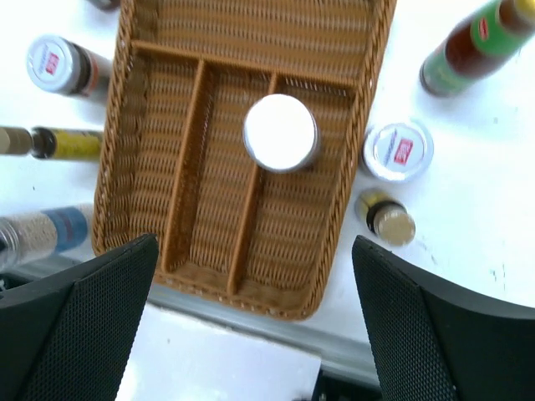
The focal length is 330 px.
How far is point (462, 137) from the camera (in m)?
0.370
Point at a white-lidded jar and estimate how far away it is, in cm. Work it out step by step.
Position in the image: (281, 135)
Edges: (267, 95), (292, 171)
Size in pixels = √((292 - 267)² + (171 - 95)²) = 80 px
Real size ≈ 6.1 cm
Distance = focal length × real size / size in pixels = 330 × 6.1 / 80 = 25.2 cm
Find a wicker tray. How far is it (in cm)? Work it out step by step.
Position in the image: (247, 234)
Edges: (109, 105), (356, 163)
Size in pixels = √((356 - 109)² + (163 - 105)²) = 254 px
Real size ≈ 29.3 cm
Distance = focal length × real size / size in pixels = 330 × 29.3 / 254 = 38.1 cm
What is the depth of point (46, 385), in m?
0.078
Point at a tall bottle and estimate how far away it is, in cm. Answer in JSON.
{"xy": [480, 45], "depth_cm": 24.4}
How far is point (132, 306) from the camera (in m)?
0.124
